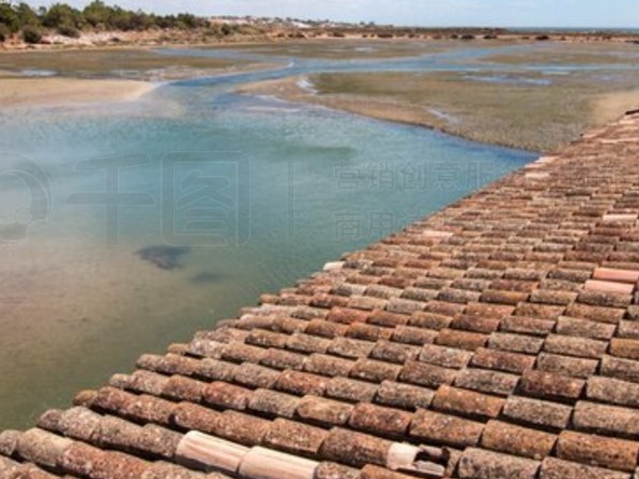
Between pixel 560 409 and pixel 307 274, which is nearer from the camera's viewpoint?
pixel 560 409

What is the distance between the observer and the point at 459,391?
380cm

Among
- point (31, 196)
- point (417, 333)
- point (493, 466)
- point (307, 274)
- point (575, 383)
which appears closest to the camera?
point (493, 466)

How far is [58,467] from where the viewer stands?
3706 millimetres

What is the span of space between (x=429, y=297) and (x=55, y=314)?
6.54m

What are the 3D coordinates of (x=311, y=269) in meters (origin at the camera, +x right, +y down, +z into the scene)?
(-0.13, 0.50, 11.42)

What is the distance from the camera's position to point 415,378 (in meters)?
4.09

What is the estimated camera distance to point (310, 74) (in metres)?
46.9

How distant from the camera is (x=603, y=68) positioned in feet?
168

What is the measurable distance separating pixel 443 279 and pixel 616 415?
2896 mm

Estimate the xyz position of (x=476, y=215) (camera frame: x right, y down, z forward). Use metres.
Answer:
(2.03, -0.32, 8.49)

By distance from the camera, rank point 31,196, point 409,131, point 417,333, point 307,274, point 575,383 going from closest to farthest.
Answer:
point 575,383, point 417,333, point 307,274, point 31,196, point 409,131

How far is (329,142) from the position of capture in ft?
75.0

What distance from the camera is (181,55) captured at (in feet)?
226

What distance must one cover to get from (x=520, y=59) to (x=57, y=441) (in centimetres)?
6512

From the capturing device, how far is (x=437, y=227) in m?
8.18

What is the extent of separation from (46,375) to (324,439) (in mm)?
6010

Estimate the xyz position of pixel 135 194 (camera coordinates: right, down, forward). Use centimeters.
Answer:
(-455, -113, 1639)

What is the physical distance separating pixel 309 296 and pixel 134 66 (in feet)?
173

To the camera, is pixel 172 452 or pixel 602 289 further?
pixel 602 289

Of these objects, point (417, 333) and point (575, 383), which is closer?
point (575, 383)

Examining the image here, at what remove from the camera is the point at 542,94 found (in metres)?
34.6

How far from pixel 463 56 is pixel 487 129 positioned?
47.7m
